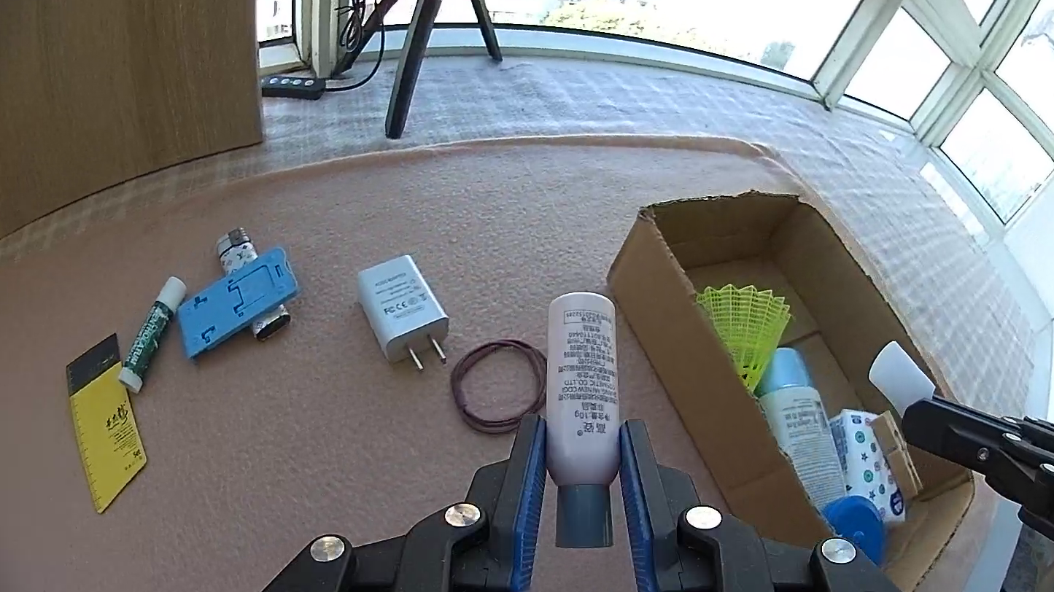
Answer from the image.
Which of the two, the blue phone stand or the white tube, is further from the camera?
the blue phone stand
Which of the two, the lighter or the blue lid, is further from the camera?
the lighter
How far apart, point to point, are the cardboard box at column 657, row 296 and the blue lid at column 858, row 526?
0.166 m
Across, is the white tube bigger than 0.008 m?
yes
